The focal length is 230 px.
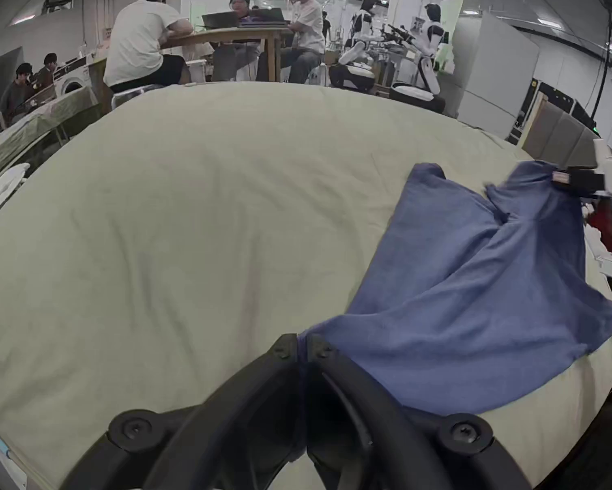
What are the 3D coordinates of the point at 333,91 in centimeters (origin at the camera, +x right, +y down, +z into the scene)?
(10.7, -58.3, 74.7)

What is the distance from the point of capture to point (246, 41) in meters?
1.554

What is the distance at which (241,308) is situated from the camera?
18.2 centimetres

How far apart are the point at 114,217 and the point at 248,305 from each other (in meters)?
0.223

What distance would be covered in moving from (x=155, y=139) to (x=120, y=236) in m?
0.284

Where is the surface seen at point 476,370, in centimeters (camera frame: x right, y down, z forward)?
(14.7, 10.8, 14.4)

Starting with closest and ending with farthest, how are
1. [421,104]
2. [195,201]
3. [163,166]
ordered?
[195,201] → [163,166] → [421,104]

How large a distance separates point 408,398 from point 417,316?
0.067 metres

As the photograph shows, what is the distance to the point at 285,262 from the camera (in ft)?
0.713

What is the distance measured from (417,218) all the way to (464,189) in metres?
0.149

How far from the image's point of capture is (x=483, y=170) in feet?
1.473

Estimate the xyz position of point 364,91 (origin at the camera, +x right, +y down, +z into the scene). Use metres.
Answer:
(0.894, -2.289, 2.880)

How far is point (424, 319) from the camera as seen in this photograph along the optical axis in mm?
170

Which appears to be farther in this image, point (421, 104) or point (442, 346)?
point (421, 104)

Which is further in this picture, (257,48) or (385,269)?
(257,48)

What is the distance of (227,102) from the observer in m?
0.545

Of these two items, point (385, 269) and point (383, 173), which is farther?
point (383, 173)

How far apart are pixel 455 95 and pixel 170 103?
11.106 feet

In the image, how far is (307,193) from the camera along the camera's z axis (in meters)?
0.291

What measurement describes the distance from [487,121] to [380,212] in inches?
136.82

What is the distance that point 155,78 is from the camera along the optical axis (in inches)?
40.46

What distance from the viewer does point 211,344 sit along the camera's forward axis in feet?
0.519

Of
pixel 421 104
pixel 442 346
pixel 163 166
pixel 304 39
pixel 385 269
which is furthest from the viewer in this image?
pixel 421 104
